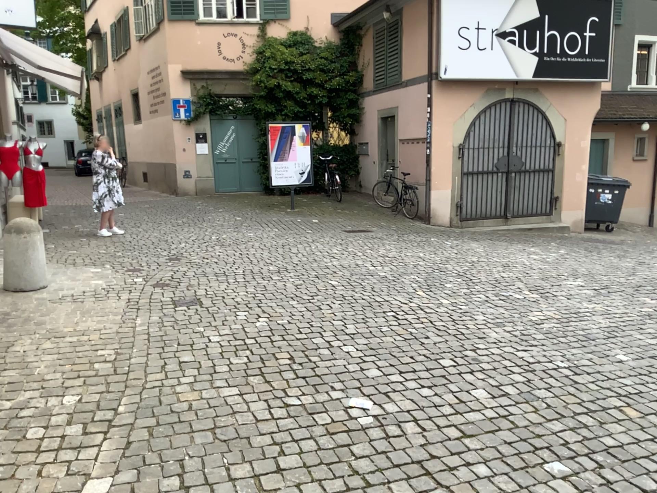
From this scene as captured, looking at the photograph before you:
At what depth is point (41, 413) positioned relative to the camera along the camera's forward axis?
9.52ft

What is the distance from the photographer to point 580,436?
2875mm

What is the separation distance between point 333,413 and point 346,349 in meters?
0.97

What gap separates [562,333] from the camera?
4480 millimetres

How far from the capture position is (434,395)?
3.28 meters

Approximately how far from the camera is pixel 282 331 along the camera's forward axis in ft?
14.1

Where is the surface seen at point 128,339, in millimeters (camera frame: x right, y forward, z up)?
(-1435, 4008, -679)

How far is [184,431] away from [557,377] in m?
2.41

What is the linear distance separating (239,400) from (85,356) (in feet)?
4.07

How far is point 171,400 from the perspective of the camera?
3094 millimetres

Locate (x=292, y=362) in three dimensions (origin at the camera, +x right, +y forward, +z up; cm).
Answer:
(-21, 370, -78)

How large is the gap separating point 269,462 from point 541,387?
6.16ft

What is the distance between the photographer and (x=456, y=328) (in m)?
4.51

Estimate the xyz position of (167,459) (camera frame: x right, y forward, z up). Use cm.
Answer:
(-73, 254, -99)

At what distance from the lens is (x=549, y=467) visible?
8.49 feet

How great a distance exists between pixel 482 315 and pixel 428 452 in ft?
7.87

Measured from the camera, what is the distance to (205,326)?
14.3 feet
